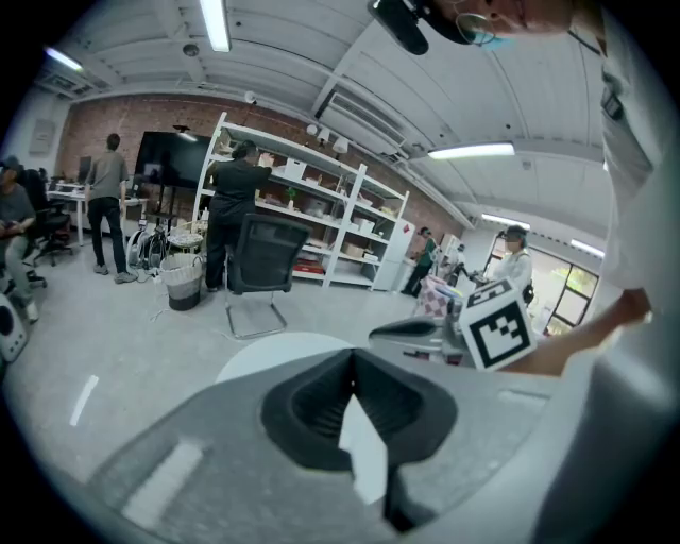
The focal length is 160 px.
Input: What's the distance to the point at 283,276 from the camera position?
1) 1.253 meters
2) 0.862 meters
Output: 1
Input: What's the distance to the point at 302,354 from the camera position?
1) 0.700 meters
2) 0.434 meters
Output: 2
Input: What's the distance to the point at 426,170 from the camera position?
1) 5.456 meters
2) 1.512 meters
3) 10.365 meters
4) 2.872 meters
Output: 4
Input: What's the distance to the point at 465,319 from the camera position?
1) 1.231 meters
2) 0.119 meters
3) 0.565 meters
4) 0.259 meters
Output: 2
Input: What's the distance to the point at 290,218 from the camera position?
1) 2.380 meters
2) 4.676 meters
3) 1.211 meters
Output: 1
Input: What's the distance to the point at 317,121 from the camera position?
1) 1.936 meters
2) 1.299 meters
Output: 1
